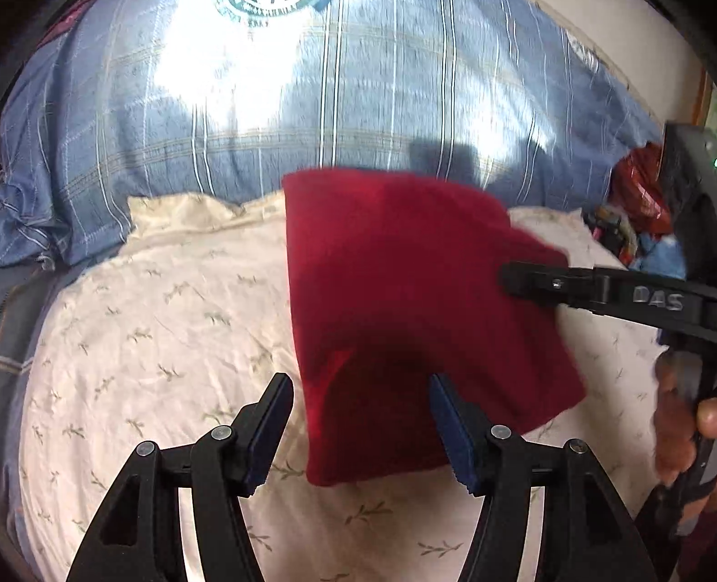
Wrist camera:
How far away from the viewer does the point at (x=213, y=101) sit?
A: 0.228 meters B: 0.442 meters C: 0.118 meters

A

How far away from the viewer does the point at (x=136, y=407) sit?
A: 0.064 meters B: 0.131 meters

B

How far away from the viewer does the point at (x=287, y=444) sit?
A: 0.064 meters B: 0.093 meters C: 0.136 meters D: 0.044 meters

C

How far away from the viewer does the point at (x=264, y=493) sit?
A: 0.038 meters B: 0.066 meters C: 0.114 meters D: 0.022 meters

C

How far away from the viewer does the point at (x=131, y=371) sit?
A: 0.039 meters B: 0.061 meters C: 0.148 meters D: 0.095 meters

C

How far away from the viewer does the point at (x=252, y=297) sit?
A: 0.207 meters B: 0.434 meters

A

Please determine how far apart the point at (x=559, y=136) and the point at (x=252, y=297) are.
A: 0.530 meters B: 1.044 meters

A

